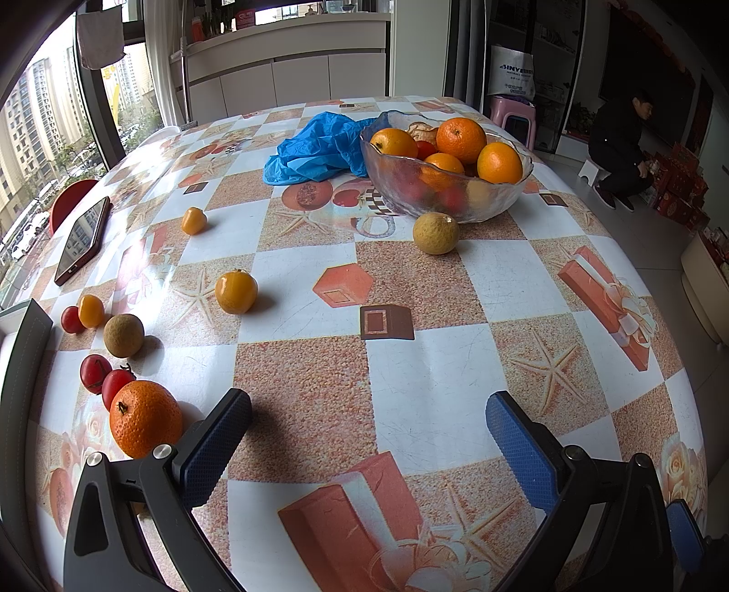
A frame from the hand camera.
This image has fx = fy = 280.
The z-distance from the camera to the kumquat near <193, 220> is 18.0cm.
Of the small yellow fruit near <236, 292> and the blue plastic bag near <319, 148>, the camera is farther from the blue plastic bag.
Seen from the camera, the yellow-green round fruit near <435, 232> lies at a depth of 15.3cm.
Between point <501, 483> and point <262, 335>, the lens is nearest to point <501, 483>.
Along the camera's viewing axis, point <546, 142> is 153.3cm out.
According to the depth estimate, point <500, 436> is 9.4cm from the camera.
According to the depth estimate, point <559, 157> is 156.9cm from the camera.
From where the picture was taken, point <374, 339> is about 13.6cm away.
